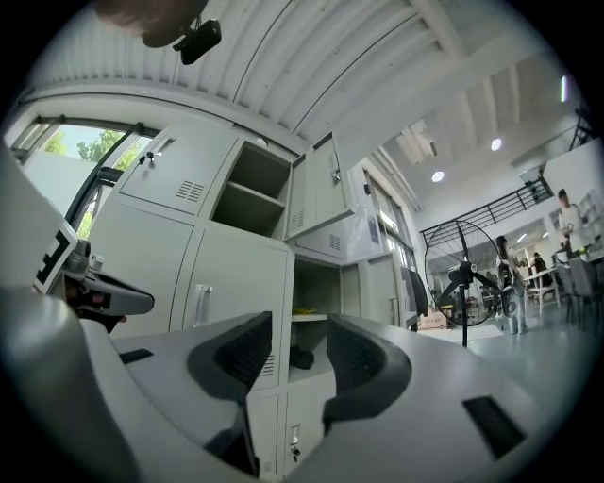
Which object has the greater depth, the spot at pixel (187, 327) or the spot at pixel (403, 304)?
The spot at pixel (403, 304).
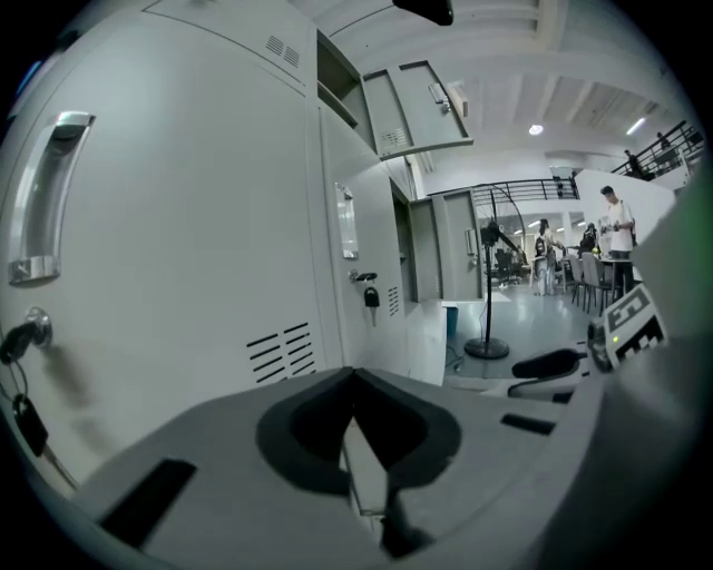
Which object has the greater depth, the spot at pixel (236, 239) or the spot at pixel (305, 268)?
The spot at pixel (305, 268).
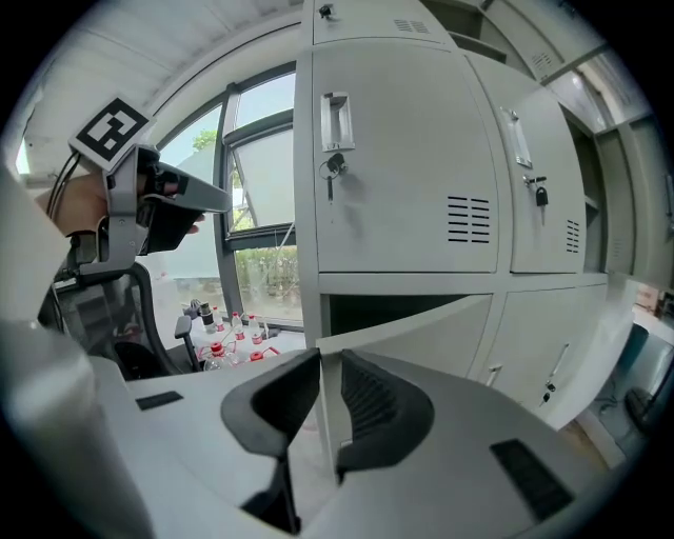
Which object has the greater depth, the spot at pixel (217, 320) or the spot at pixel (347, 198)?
The spot at pixel (217, 320).
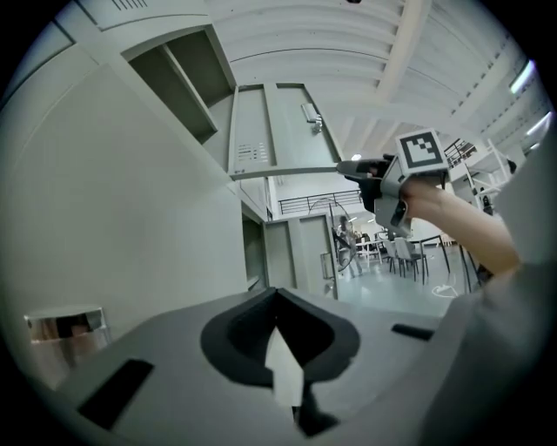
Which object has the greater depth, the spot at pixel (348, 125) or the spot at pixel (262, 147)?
The spot at pixel (348, 125).
